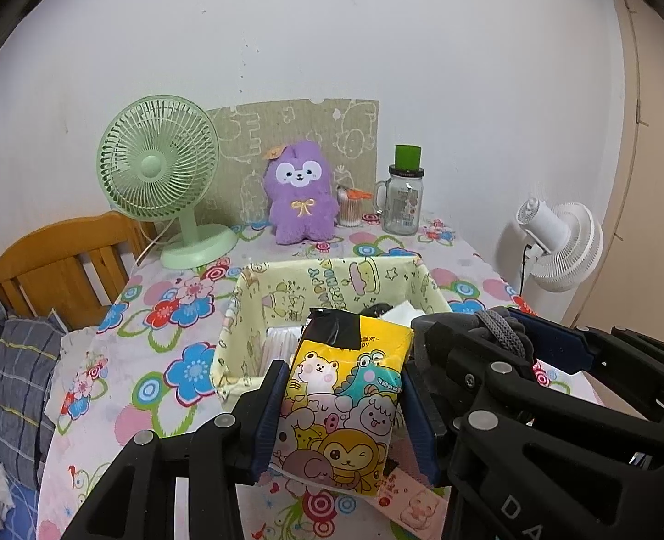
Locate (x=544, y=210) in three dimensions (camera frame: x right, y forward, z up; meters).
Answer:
(0.544, 0.569, 0.167)

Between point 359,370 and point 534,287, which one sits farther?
point 534,287

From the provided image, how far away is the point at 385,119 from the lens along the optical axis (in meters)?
0.574

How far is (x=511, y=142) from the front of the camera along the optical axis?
62.7 centimetres

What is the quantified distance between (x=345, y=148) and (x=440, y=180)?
26.2 centimetres

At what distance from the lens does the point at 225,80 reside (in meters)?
0.472

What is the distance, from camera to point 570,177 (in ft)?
2.303

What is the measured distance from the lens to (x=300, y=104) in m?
0.533

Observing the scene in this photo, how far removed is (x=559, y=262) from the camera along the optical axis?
582 millimetres

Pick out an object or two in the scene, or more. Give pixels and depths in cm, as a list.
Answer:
- cotton-swab cup (350, 207): 58.9 cm
- purple plush toy (299, 195): 52.0 cm
- yellow tissue pack (343, 406): 9.4 cm
- pouch (504, 331): 9.7 cm
- pale yellow fabric basket (339, 273): 30.1 cm
- green desk fan (159, 175): 35.1 cm

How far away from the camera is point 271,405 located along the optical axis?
8.5cm

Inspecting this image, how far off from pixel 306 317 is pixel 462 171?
1.966ft

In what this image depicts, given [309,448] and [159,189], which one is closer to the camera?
[309,448]

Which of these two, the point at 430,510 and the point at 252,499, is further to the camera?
the point at 252,499

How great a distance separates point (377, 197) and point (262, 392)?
56.6 cm

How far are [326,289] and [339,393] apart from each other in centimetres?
21.0

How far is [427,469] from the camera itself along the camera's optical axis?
62mm

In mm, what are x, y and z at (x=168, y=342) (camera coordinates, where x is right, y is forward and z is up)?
(-220, 324, -92)
